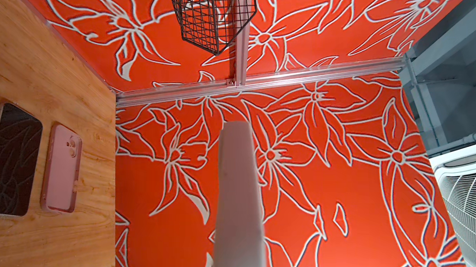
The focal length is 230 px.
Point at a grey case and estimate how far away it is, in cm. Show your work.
Location: (60, 173)
Edges: (56, 211), (67, 127)
Size in pixels = sqrt((67 - 56)^2 + (211 - 127)^2) = 85 px
Real size: about 15.2 cm
Depth = focal length * real size / size in pixels = 230 * 15.2 / 85 = 41.1 cm
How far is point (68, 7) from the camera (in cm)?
45.9
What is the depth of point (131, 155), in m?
0.74
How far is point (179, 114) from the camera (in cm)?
77.6
